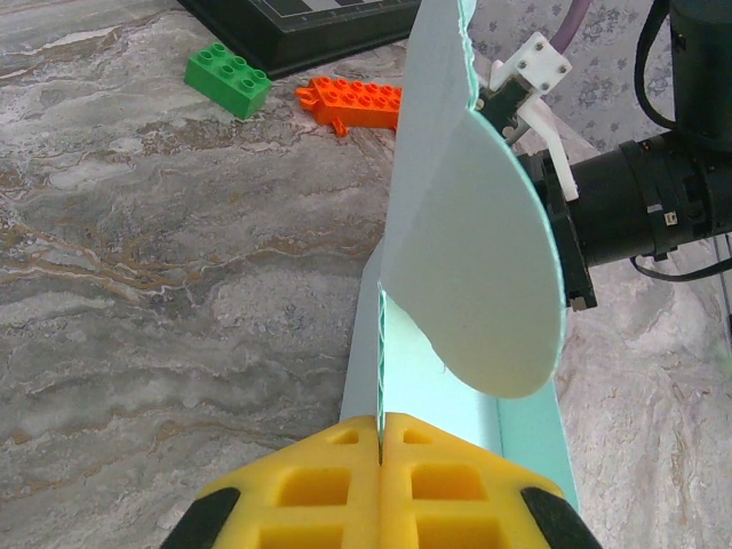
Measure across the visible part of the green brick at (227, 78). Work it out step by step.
True span ≈ 3.7 cm
Edge pixels: (213, 100), (241, 57)
Span in pixels = √((241 - 213)² + (100 - 57)²) = 51 px
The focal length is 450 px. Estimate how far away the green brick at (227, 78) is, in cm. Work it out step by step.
Depth = focal length × true span / span in pixels = 450 × 3.7 / 51 = 32.6 cm
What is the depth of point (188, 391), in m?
0.201
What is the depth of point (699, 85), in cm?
16.7
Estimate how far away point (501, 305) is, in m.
0.085
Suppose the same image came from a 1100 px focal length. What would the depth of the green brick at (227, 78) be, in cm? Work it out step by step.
Depth = focal length × true span / span in pixels = 1100 × 3.7 / 51 = 79.8 cm
